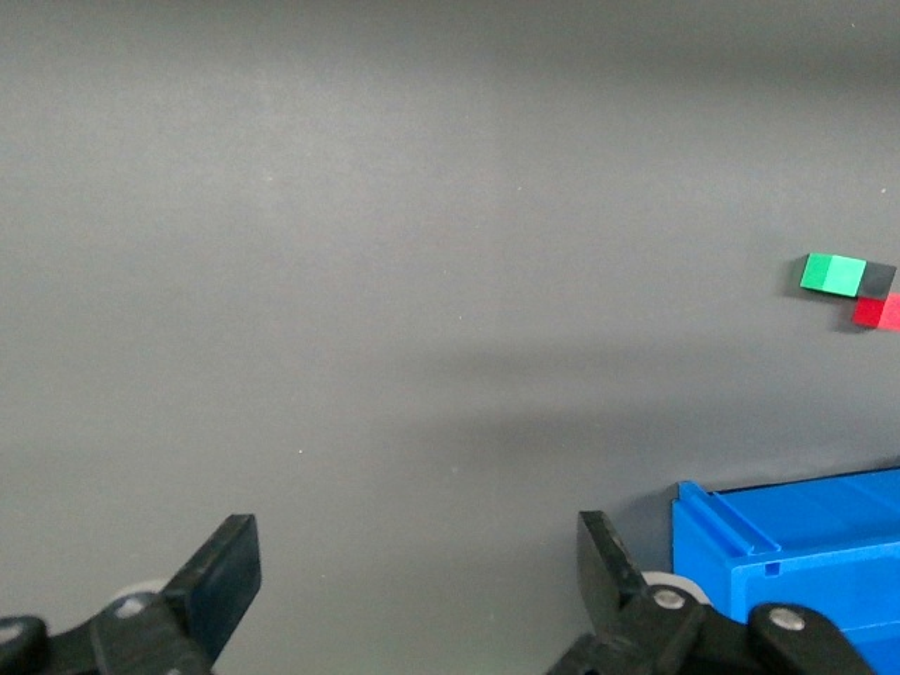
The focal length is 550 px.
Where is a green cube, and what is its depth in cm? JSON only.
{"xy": [836, 274], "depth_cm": 54.7}
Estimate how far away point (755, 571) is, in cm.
45.5
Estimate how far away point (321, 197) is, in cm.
51.2
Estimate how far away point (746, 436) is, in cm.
59.5
